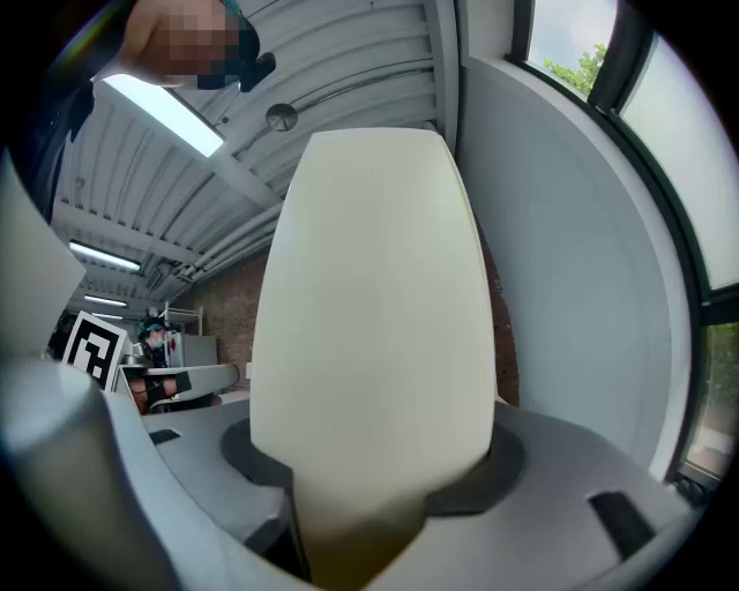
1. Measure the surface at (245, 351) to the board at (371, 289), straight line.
approx. 2.43 metres
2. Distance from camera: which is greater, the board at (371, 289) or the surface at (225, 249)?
the surface at (225, 249)
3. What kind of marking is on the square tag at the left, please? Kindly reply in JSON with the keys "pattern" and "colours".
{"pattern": "blocky square fiducial-style marker", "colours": ["black", "white"]}
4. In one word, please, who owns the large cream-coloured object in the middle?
Unknown
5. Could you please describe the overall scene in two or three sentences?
A wide, fisheye view looks past a large, smooth, cream-coloured object held upright between grey gripper parts. Behind it is an indoor workspace with a ribbed ceiling, bright lights, a brick wall and dark-framed windows on the right. A person with a pixelated face leans in at the top left, and someone else appears to be working in the background.
